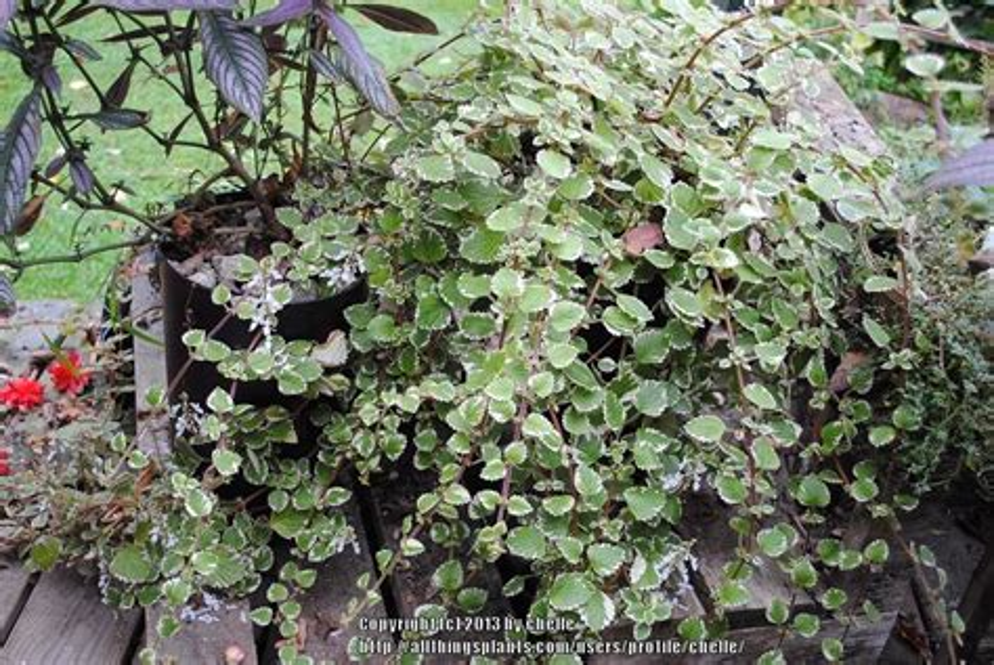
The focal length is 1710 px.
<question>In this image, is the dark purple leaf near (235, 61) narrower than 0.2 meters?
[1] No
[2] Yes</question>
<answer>2</answer>
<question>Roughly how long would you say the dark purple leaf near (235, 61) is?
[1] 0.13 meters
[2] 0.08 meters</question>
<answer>1</answer>
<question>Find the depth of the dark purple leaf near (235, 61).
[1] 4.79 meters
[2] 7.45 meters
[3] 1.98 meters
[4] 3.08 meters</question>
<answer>3</answer>
